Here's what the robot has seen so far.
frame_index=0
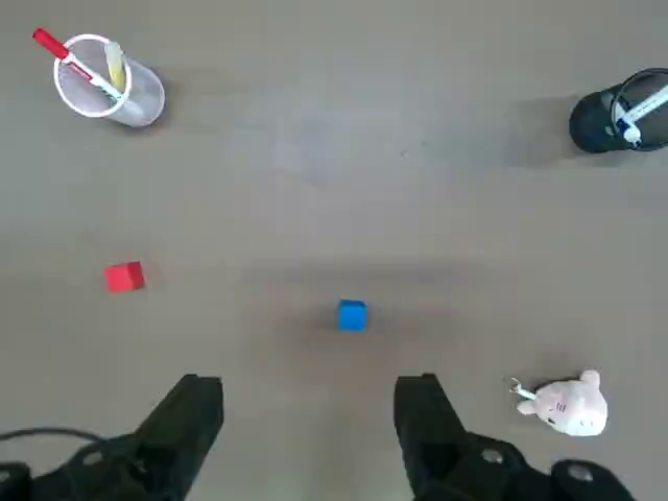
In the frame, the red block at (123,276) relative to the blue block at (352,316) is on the left.
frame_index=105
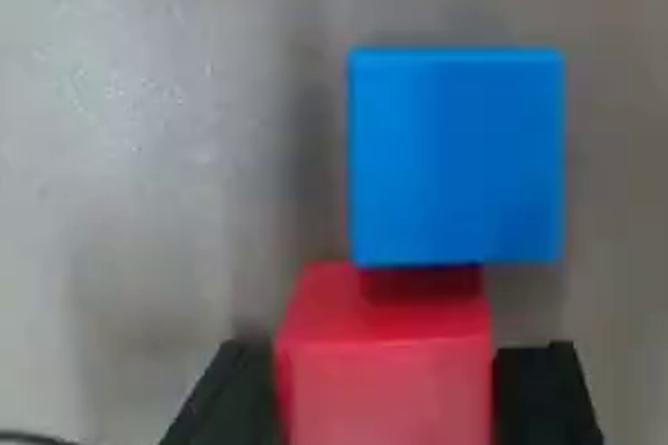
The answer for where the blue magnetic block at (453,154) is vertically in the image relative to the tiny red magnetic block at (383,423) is up.
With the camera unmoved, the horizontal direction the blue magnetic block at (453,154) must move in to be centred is left.
